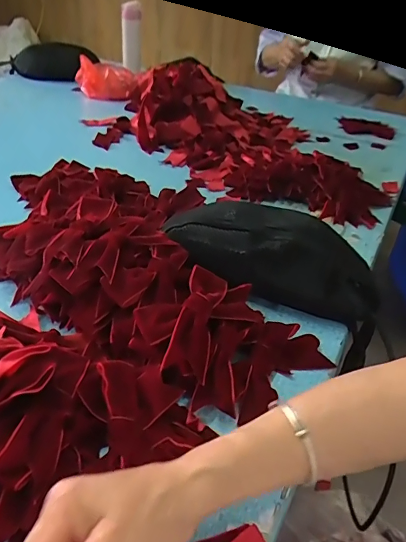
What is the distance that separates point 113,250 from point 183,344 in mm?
129

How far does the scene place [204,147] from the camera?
87.7 centimetres

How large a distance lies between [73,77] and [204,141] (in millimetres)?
589

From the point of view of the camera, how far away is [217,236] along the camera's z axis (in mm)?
508

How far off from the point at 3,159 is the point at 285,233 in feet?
2.03

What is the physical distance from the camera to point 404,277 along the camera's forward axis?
129.3 centimetres

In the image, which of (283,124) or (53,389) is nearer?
(53,389)

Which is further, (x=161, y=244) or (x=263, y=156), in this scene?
(x=263, y=156)

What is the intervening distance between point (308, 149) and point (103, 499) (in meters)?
0.89

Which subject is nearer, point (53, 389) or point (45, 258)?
point (53, 389)

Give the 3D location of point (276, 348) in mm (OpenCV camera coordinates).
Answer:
(74, 78, 432)

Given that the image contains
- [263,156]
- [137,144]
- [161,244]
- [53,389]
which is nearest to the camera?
[53,389]

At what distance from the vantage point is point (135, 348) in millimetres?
391

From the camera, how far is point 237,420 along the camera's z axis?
0.38 m

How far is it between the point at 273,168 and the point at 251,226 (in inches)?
10.57

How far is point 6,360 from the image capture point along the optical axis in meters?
0.32

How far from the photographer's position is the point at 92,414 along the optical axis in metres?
0.34

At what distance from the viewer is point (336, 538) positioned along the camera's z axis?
78.1 centimetres

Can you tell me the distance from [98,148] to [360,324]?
650mm

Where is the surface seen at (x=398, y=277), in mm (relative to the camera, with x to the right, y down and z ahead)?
(592, 20, 1298)

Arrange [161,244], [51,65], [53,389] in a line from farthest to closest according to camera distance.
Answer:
[51,65] → [161,244] → [53,389]

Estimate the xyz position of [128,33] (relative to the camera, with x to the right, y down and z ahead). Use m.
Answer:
(-0.229, -0.730, 1.321)

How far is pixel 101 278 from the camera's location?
413mm
